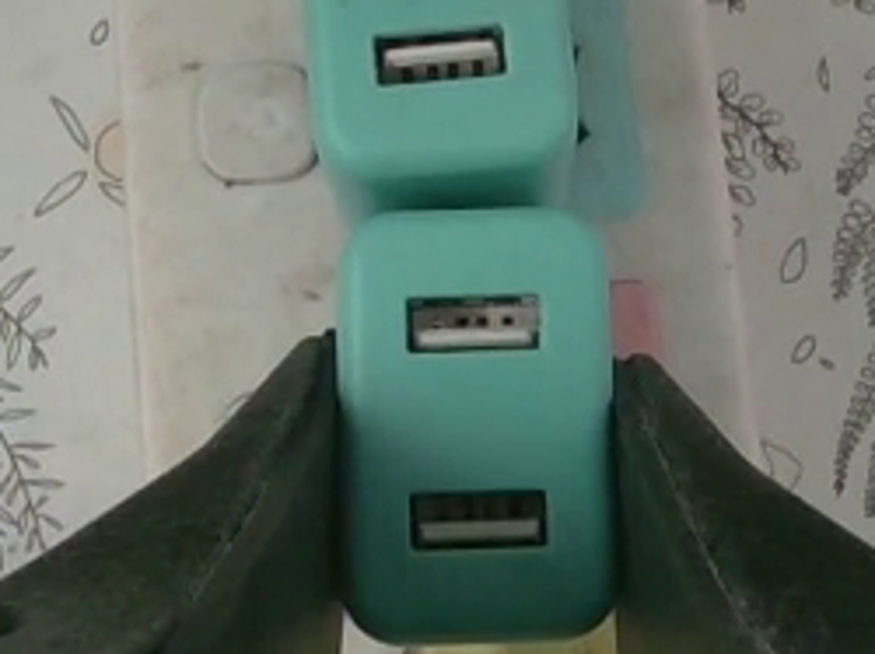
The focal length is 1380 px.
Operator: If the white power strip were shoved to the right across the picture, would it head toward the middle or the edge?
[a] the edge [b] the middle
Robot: [b] the middle
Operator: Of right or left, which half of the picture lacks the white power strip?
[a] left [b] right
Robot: [b] right
